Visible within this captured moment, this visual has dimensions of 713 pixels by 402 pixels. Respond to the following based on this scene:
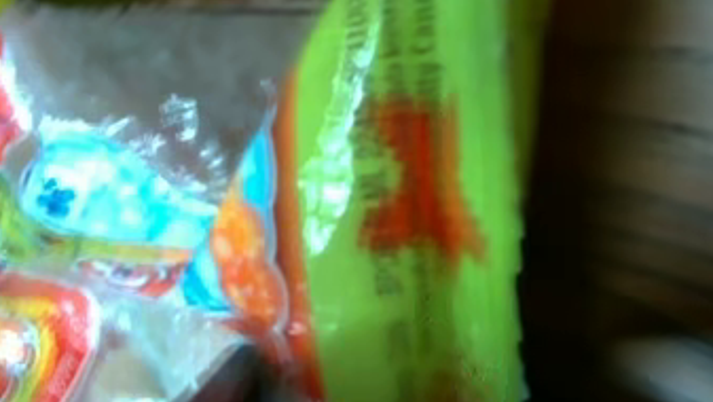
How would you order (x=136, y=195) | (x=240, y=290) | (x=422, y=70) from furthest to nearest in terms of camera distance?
(x=136, y=195), (x=240, y=290), (x=422, y=70)

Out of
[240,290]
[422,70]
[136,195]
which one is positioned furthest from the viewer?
[136,195]

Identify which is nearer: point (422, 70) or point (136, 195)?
point (422, 70)

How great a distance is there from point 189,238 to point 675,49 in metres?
0.073

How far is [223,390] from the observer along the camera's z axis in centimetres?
8.1

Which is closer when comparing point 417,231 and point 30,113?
point 417,231

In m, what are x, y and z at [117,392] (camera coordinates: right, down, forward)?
(-0.041, 0.032, 0.121)

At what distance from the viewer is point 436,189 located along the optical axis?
0.068 m

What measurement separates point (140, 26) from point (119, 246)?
0.122 ft

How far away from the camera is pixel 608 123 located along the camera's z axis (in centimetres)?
7.5

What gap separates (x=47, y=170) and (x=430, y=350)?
85 millimetres

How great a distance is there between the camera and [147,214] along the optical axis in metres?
0.113

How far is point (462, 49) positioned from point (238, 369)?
49mm

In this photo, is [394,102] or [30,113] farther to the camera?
[30,113]

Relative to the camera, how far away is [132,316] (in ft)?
0.382

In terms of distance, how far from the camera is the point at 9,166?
0.432ft

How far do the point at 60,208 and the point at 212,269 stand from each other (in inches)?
1.93

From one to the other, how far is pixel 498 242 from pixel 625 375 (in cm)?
3.1

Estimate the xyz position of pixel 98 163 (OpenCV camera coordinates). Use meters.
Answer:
(-0.044, -0.006, 0.117)

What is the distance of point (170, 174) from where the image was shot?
108 millimetres

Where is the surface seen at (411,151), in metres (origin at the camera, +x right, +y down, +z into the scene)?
(0.005, -0.005, 0.067)

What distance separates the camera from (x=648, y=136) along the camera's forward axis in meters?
0.072

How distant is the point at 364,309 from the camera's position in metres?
0.073
